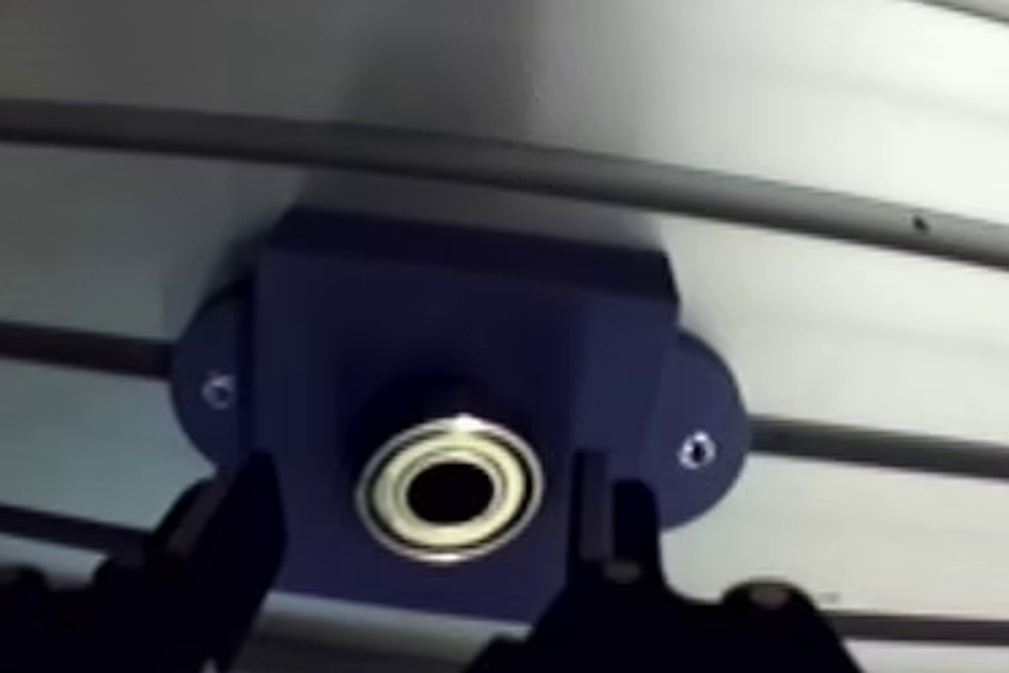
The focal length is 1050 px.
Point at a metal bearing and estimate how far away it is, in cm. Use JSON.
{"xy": [451, 481], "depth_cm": 18.7}
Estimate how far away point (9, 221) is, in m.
0.19
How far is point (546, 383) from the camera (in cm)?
18.6
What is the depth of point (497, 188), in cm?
19.4
